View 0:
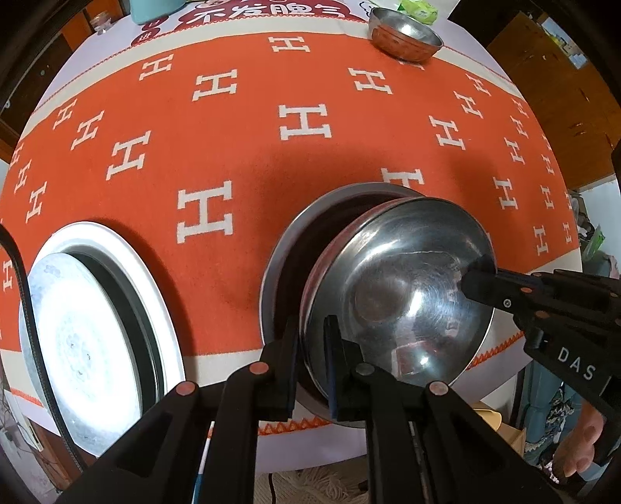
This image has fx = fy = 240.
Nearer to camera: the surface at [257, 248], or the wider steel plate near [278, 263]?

The wider steel plate near [278, 263]

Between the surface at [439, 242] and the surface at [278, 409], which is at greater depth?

The surface at [439, 242]

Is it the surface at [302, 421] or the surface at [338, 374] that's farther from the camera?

The surface at [302, 421]

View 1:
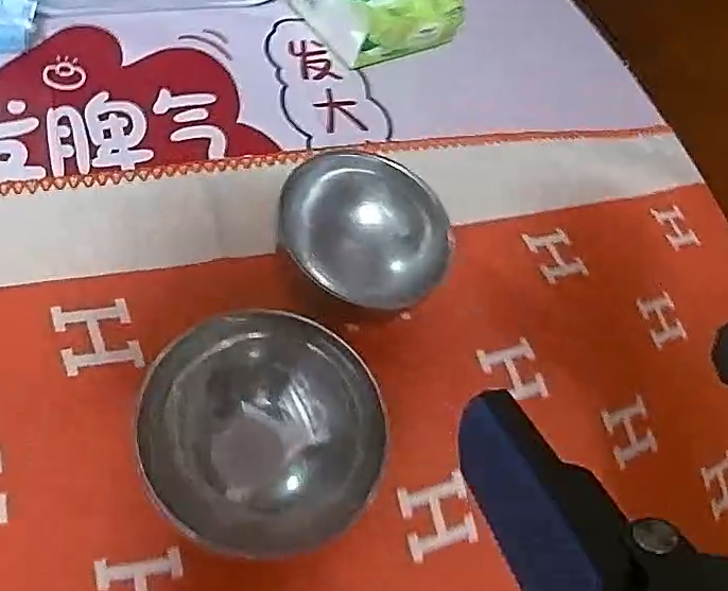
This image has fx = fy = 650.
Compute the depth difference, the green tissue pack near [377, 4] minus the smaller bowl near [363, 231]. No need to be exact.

About 4 inches

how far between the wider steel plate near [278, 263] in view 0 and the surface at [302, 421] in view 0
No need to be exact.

About 5 inches

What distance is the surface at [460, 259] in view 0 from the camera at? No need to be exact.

About 5 inches

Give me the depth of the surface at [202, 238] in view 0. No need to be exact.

About 7 inches

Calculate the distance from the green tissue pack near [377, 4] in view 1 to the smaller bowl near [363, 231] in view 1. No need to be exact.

About 8 inches

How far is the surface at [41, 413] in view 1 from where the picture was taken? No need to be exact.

About 13 inches

